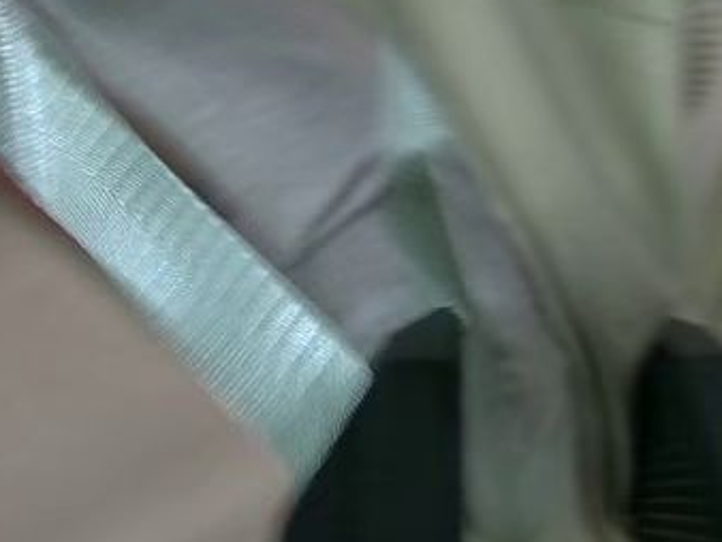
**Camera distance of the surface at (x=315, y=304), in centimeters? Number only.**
11.2

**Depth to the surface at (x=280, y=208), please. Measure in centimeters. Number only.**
12.0

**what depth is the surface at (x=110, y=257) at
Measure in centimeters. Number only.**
11.9

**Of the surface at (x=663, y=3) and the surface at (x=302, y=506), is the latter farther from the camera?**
No

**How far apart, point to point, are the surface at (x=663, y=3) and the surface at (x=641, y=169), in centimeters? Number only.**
2.2

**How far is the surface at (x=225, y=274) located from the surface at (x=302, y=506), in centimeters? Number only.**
4.7

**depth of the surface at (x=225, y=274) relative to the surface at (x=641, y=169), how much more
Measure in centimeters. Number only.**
2.3

